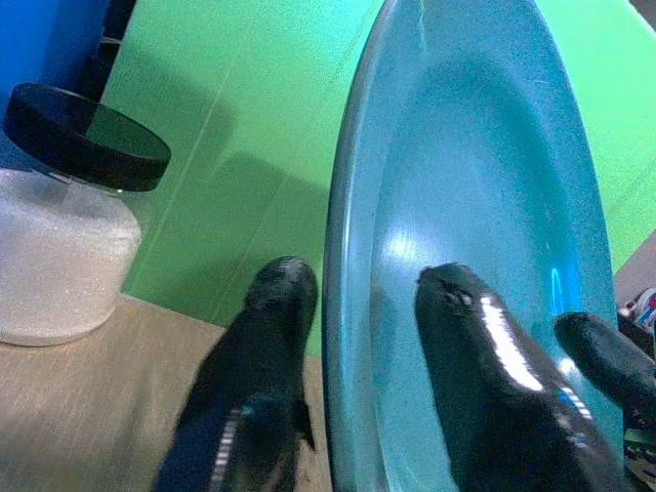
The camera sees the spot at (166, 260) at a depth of 385 mm.
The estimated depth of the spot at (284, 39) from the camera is 329 mm.
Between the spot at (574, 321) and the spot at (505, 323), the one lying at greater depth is the spot at (574, 321).
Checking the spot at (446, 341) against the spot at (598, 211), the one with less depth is the spot at (446, 341).
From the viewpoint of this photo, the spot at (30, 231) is 248 mm away.
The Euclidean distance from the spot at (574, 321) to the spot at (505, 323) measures 137 mm.
